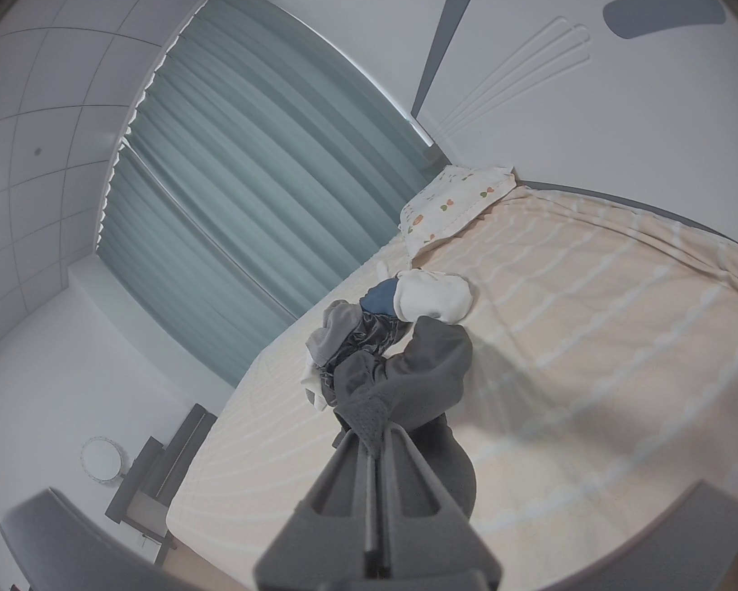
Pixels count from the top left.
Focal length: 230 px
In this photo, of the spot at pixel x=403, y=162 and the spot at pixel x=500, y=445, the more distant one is the spot at pixel x=403, y=162.
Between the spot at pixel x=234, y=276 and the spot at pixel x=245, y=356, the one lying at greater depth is the spot at pixel x=245, y=356.
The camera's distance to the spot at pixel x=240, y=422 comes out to 0.9 m.
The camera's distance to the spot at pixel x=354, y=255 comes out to 1.8 m.
